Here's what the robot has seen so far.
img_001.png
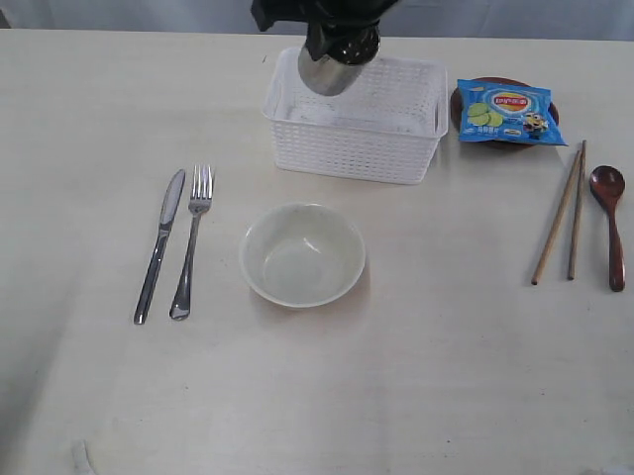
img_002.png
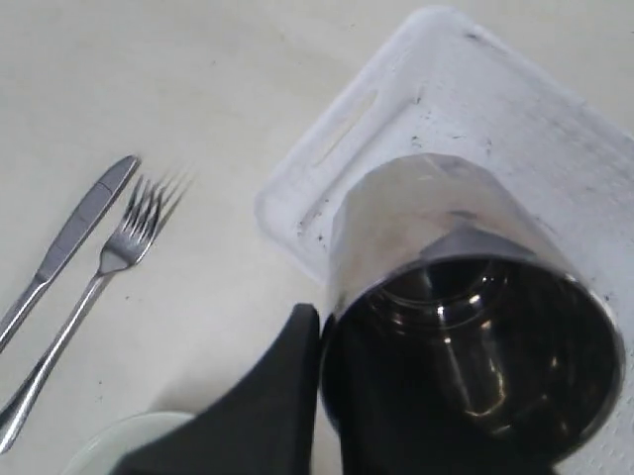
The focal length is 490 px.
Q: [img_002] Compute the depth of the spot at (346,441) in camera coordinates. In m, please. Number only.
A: 0.076
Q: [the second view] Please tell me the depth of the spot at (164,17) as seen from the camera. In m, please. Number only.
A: 0.344
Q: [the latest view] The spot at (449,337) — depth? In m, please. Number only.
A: 0.162
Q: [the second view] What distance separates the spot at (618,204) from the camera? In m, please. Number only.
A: 0.309
